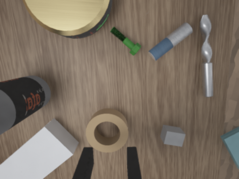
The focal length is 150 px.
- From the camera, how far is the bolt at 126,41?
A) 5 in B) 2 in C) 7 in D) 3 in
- C)
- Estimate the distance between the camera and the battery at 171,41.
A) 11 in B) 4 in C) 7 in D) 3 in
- C)
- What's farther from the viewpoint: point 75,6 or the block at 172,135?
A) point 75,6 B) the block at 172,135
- B)
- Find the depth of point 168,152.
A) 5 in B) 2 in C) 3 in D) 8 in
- D)
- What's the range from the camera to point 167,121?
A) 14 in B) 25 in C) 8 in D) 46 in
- C)
